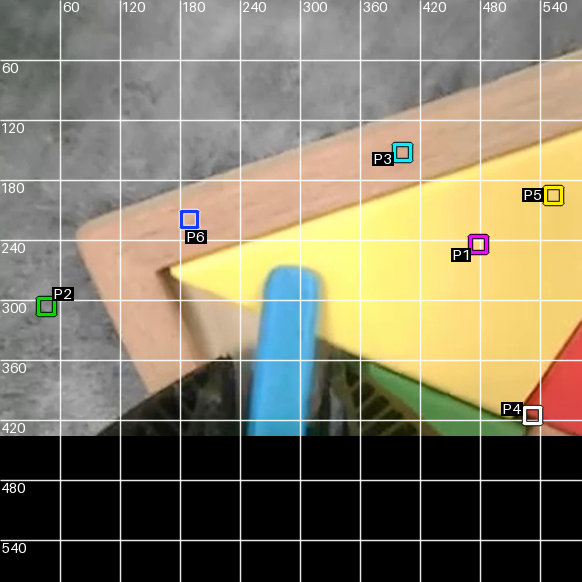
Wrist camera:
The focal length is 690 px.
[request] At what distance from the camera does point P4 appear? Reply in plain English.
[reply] Looking through the camera, point P4 is about 128 millimetres away.
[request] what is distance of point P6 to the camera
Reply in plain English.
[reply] The scene depth at point P6 is 112 millimetres.
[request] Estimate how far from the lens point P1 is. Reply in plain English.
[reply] Point P1 has a depth from the camera of 118 millimetres.
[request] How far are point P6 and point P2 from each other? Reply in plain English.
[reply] From point P6 to point P2 it is 33 millimetres.
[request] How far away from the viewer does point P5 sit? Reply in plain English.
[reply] The estimated depth of point P5 from the camera is 117 millimetres.
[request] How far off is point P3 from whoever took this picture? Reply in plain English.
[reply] The scene depth at point P3 is 112 millimetres.
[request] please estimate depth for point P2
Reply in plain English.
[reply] The picture puts point P2 at a depth of 123 millimetres.
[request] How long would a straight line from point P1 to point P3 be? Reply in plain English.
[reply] The 3D distance between point P1 and point P3 comes to 21 millimetres.
